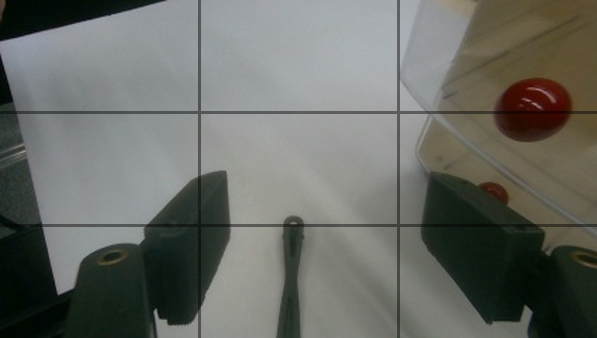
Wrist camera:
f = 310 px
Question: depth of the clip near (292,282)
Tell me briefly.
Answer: About 7.5 inches from the camera.

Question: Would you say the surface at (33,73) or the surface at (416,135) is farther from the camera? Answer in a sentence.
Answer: It's the surface at (33,73).

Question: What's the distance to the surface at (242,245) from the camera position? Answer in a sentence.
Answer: I'd estimate 8.2 inches.

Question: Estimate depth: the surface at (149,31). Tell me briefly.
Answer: 14.8 inches from the camera.

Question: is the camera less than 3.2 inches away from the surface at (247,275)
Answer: no

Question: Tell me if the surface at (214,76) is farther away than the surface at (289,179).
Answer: yes

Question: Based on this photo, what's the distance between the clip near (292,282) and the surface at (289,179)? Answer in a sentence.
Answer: It's about 3.2 inches.

